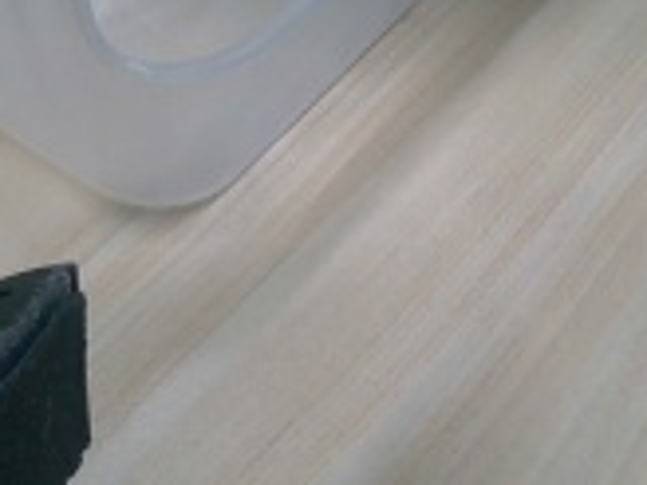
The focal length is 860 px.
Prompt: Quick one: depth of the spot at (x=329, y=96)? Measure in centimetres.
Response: approx. 22.3 centimetres

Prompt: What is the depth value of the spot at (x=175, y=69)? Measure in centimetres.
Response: approx. 15.0 centimetres

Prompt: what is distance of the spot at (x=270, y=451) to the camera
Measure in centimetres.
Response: approx. 16.3 centimetres

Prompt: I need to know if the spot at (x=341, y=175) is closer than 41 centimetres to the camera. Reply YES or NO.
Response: YES

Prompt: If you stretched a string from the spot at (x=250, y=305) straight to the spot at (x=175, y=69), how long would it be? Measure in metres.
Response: approx. 0.055 metres

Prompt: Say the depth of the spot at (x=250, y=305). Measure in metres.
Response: approx. 0.182 metres

